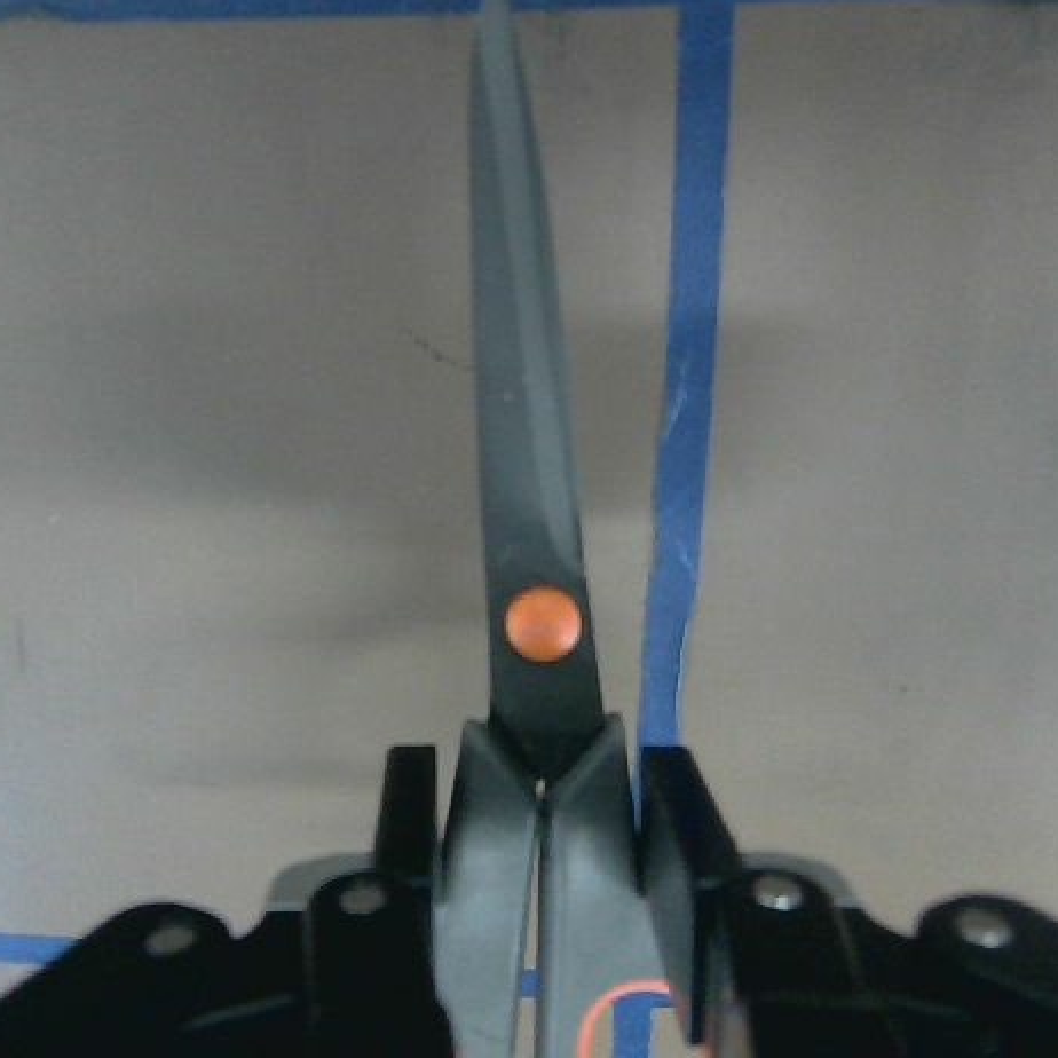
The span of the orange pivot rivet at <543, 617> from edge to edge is 0.010 meters.
